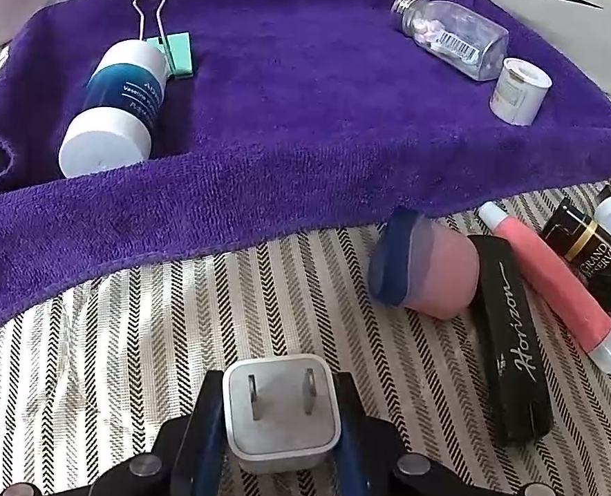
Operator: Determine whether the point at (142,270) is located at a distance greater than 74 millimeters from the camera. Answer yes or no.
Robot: yes
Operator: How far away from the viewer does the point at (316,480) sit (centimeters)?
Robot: Close to 10.8 centimeters.
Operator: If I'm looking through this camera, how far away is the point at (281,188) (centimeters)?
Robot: I'd estimate 14.1 centimeters.
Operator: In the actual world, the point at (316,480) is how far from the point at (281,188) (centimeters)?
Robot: The distance is about 9.2 centimeters.
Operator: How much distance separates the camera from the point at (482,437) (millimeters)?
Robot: About 118 millimeters.
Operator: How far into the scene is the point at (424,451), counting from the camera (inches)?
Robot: The point at (424,451) sits about 4.5 inches away.
